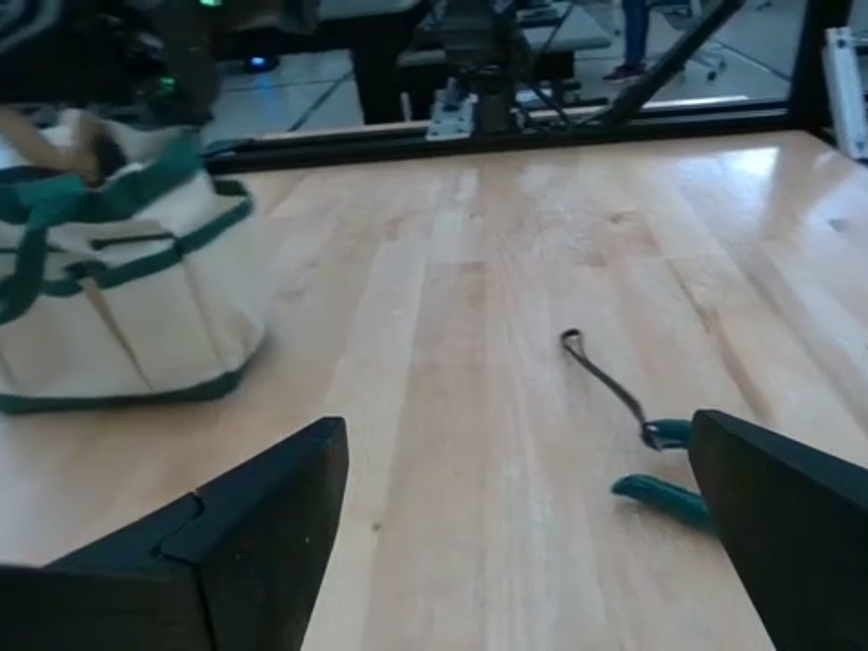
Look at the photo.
- the bag seen at (80, 286) L/R of the fingertips: Left.
- the bag seen at (80, 286) forward distance from tips along the approach axis: 166 mm.
